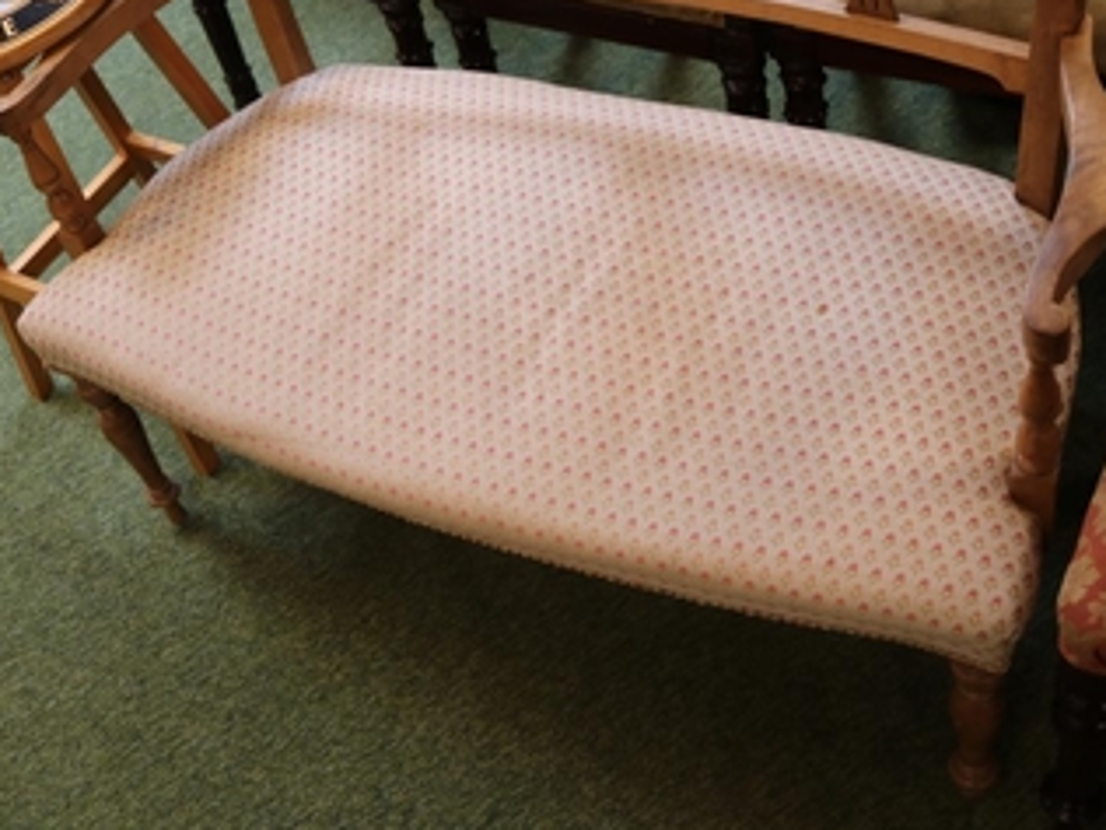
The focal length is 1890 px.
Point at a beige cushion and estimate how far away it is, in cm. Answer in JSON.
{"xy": [596, 341], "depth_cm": 211.1}
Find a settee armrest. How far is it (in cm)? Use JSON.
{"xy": [1079, 190], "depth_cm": 181.3}
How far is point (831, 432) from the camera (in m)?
1.970
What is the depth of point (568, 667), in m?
2.369
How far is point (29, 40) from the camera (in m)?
2.381
